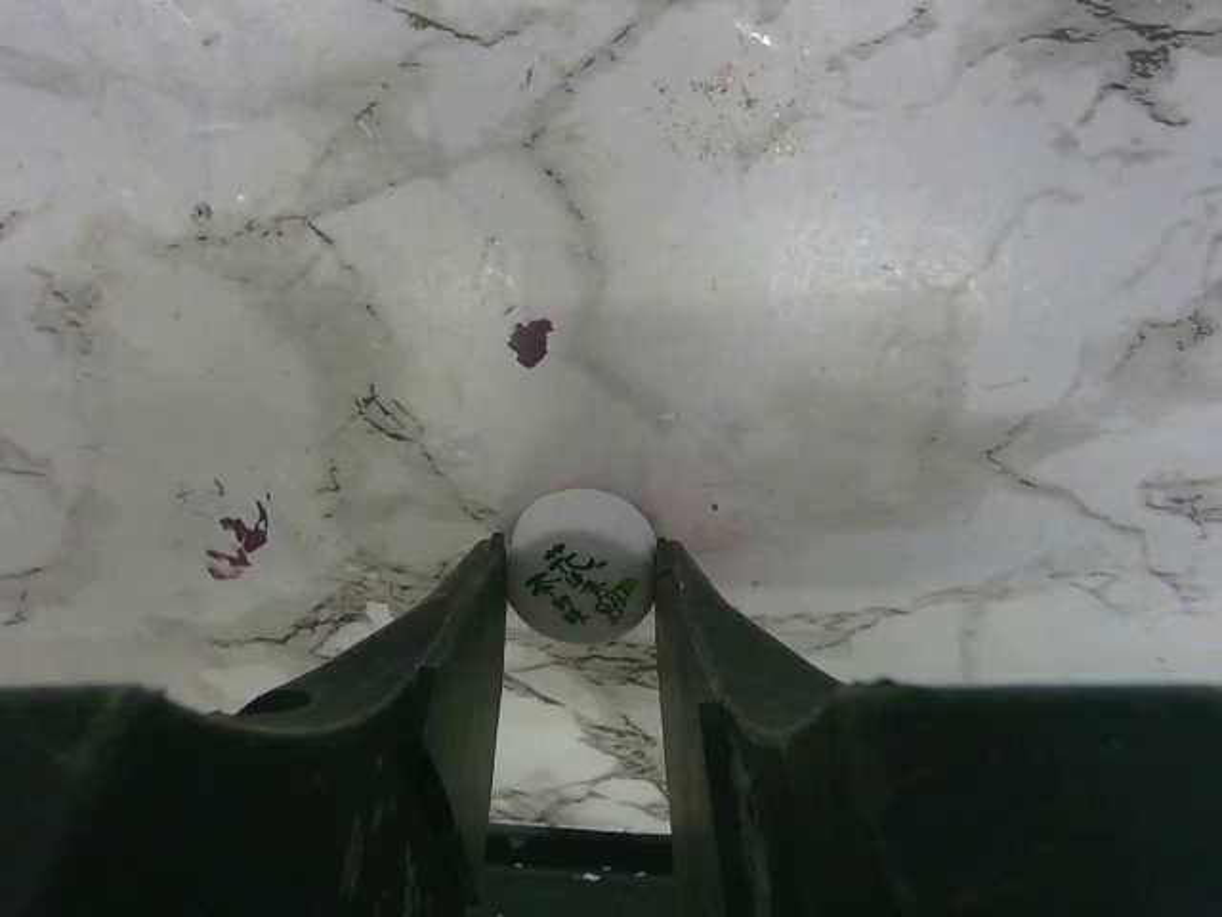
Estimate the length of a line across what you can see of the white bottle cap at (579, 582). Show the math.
Physical size ≈ 3.0 cm
Endpoints: (576, 643), (586, 490)
Size in pixels = √((586 − 576)² + (643 − 490)²) = 153 px
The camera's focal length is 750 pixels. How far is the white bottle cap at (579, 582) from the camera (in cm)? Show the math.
Depth = focal length × physical size / size in pixels = 750 × 3.0 / 153 = 14.7 cm
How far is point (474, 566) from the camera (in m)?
0.13
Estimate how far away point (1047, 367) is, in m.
0.13
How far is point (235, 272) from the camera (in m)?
0.13
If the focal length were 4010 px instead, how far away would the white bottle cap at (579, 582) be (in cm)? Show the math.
Depth = focal length × physical size / size in pixels = 4010 × 3.0 / 153 = 78.6 cm
